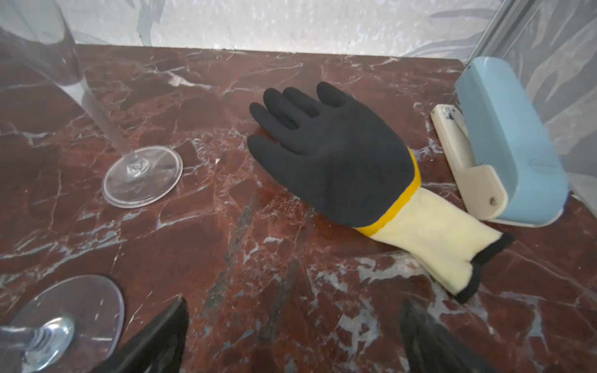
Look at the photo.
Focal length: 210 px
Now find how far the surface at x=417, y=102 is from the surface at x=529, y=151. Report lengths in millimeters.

147 millimeters.

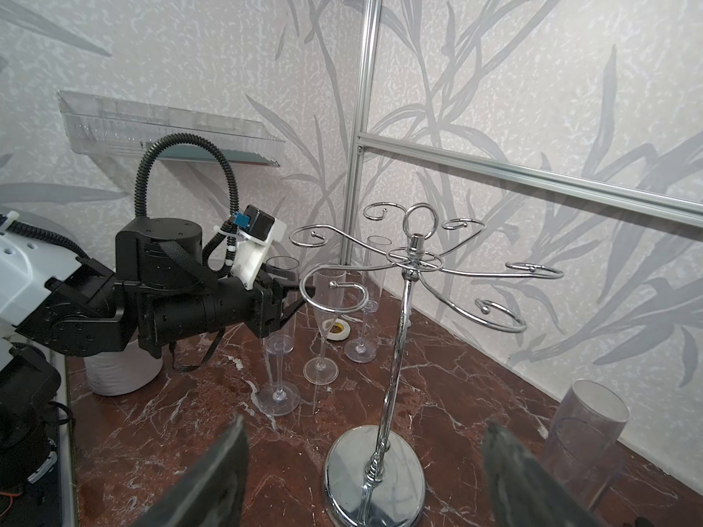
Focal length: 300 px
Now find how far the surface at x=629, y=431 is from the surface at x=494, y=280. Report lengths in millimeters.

352 millimeters.

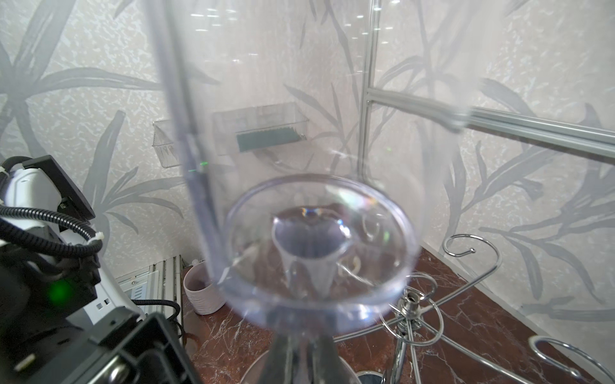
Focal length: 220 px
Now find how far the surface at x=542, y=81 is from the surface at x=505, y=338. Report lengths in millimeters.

493 millimeters.

